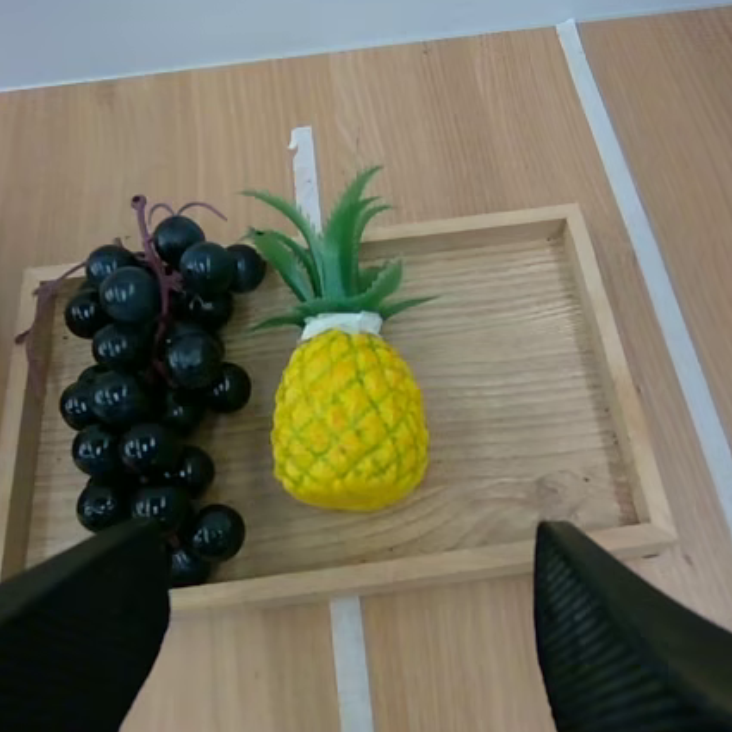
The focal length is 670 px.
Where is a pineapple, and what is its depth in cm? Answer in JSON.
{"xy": [348, 434], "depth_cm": 22.5}
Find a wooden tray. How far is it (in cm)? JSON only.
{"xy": [536, 422], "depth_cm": 28.7}
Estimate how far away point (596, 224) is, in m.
0.340
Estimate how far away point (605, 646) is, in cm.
8.2
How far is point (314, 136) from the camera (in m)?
0.370
